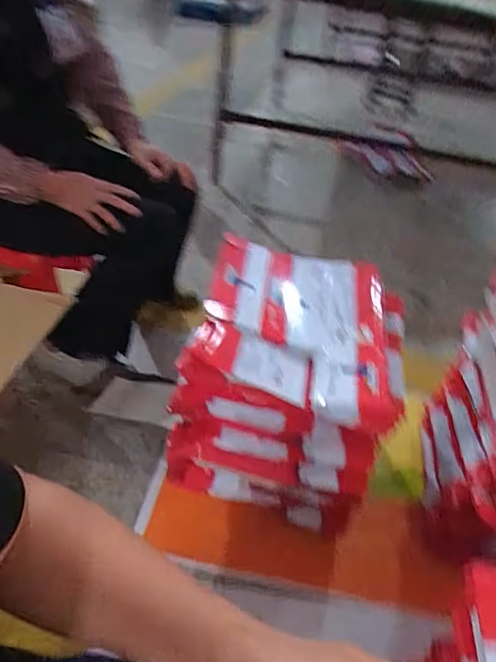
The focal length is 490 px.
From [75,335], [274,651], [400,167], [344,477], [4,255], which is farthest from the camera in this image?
[400,167]

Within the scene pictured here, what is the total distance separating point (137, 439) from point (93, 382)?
0.553 feet

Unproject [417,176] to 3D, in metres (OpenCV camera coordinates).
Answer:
(0.755, -0.687, 2.171)

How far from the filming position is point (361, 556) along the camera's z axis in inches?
35.59

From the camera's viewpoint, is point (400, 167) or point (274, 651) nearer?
point (274, 651)

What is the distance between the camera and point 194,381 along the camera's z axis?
75.8 centimetres

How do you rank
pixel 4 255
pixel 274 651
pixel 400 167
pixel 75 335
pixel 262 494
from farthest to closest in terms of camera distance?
pixel 400 167
pixel 75 335
pixel 4 255
pixel 262 494
pixel 274 651

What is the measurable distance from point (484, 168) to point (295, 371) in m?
1.86

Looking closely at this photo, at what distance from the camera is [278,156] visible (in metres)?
2.10

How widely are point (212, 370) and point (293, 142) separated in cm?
149.6

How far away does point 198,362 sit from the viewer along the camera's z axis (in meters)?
0.72

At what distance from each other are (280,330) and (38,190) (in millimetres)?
485

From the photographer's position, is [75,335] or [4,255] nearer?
[4,255]

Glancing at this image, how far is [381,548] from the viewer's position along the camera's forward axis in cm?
92.2

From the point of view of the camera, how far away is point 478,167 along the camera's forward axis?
2.13m

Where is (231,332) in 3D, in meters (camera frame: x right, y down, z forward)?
(-0.026, 0.002, 0.766)

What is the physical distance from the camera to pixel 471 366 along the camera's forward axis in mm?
952

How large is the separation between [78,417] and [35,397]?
0.389 feet

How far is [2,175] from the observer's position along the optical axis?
772 millimetres

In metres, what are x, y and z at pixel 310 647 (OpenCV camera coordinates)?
(0.036, 0.183, 0.282)

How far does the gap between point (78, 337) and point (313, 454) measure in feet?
2.81

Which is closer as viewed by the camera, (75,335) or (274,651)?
(274,651)

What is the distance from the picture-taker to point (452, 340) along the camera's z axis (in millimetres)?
1292
